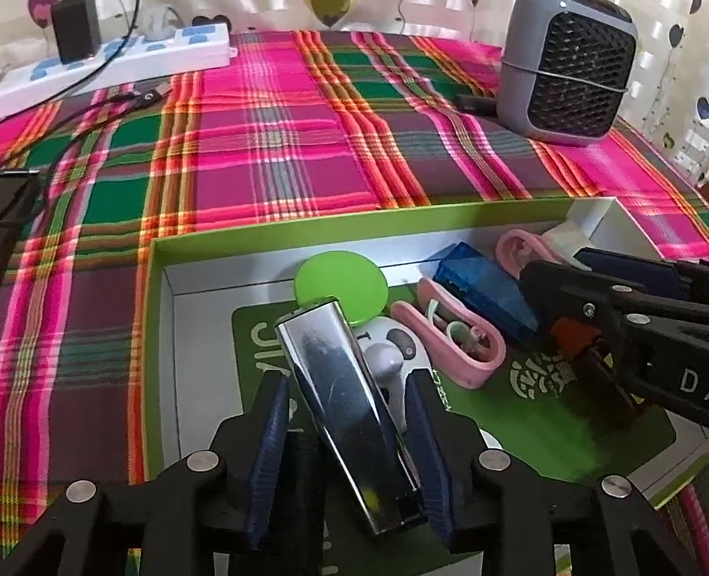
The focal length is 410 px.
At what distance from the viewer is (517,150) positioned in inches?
11.02

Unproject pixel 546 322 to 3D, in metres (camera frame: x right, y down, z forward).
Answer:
(0.082, 0.015, 0.163)

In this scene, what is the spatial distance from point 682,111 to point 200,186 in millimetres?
941

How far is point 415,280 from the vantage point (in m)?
0.19

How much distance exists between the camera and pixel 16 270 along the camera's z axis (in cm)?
16.4

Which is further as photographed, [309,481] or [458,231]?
[458,231]

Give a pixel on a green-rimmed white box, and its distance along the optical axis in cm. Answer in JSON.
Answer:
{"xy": [156, 289], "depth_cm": 14.0}

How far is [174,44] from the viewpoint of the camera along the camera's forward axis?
30.4 cm

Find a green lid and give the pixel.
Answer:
[341,286]

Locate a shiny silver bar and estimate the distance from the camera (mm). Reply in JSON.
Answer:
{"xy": [351, 410], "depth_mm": 120}

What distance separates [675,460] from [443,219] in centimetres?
16.3

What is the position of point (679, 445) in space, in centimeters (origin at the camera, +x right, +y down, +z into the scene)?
(15.8, 7.7, 14.4)

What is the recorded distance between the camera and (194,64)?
1.032ft

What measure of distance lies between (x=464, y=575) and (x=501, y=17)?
23.27 inches

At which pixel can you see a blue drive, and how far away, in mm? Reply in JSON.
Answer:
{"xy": [485, 289], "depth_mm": 170}

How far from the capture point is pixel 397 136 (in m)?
0.27

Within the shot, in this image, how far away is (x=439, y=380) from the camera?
158 millimetres

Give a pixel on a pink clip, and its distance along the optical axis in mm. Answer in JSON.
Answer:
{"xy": [452, 336], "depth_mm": 158}

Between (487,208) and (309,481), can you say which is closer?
(309,481)

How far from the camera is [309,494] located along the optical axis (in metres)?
0.11

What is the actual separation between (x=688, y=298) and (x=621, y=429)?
6.5 cm

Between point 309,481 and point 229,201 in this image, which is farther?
point 229,201
